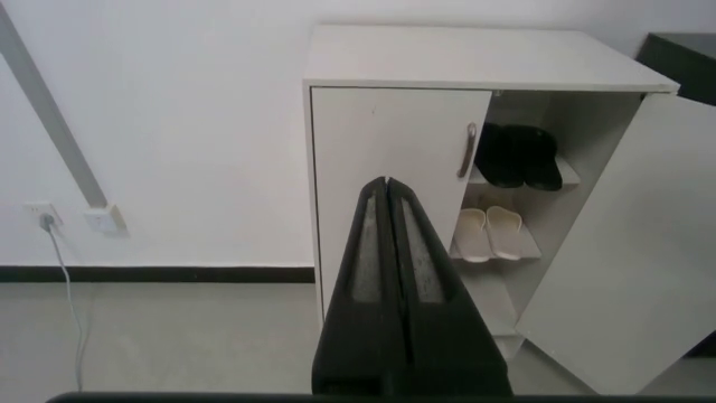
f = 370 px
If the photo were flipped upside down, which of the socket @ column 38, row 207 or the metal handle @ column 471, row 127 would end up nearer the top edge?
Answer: the socket
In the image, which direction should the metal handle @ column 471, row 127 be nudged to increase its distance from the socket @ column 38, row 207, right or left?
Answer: right
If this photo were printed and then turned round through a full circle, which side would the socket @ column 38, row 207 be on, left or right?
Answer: left
